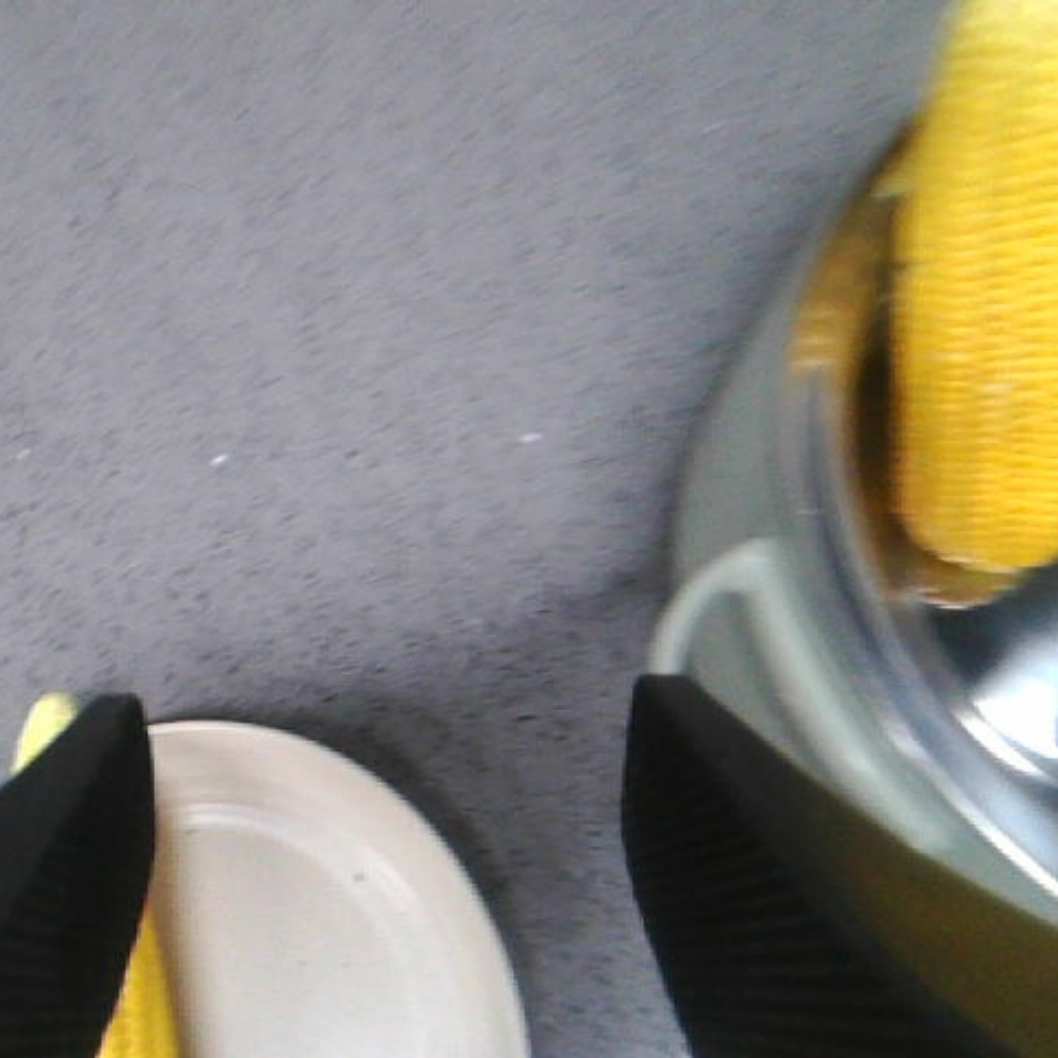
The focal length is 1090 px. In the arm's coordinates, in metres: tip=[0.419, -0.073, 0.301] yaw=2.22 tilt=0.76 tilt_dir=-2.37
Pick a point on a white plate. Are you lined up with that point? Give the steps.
White plate: pixel (327, 931)
Going straight down, the gripper lands at: (449, 849)
Offset right in the image ≈ -0.037 m
Offset up in the image ≈ -0.022 m
Image right, in the arm's axes = (cos(yaw), sin(yaw)) = (cos(2.22), sin(2.22)) = (-0.605, 0.797)
Image up, in the arm's axes = (-sin(yaw), cos(yaw)) = (-0.797, -0.605)
Move = offset right × image right + offset up × image up = -0.037 × (-0.605, 0.797) + (-0.022) × (-0.797, -0.605) = (0.040, -0.016) m
Target = tip + move = (0.419, -0.073) + (0.040, -0.016) = (0.459, -0.089) m
Length of the move = √(0.040² + (-0.016)²) = 0.043 m
Lined up (within 0.02 m)? 0.043 ≥ 0.02, so no
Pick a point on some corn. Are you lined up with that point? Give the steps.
Corn: pixel (1008, 219)
Going straight down, the gripper lands at: (449, 849)
Offset right in the image ≈ 0.115 m
Offset up in the image ≈ 0.111 m
Image right, in the arm's axes = (cos(yaw), sin(yaw)) = (cos(2.22), sin(2.22)) = (-0.605, 0.797)
Image up, in the arm's axes = (-sin(yaw), cos(yaw)) = (-0.797, -0.605)
Move = offset right × image right + offset up × image up = 0.115 × (-0.605, 0.797) + 0.111 × (-0.797, -0.605) = (-0.158, 0.025) m
Target = tip + move = (0.419, -0.073) + (-0.158, 0.025) = (0.261, -0.048) m
Length of the move = √((-0.158)² + 0.025²) = 0.160 m
Lined up (within 0.02 m)? 0.160 ≥ 0.02, so no
